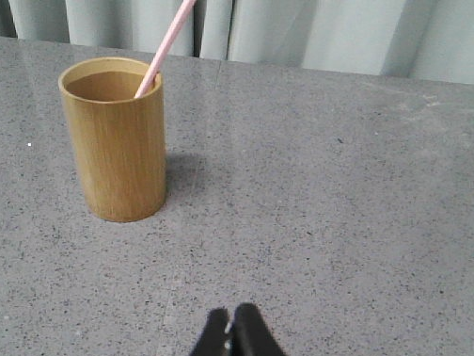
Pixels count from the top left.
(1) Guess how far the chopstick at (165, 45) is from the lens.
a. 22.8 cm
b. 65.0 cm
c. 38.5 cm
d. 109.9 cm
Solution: c
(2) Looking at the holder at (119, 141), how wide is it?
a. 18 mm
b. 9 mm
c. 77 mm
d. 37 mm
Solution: c
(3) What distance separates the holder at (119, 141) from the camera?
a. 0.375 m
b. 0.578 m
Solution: a
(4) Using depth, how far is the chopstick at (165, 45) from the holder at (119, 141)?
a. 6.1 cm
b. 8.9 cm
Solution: b
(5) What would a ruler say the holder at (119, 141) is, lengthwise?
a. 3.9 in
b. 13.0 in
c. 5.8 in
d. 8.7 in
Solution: c
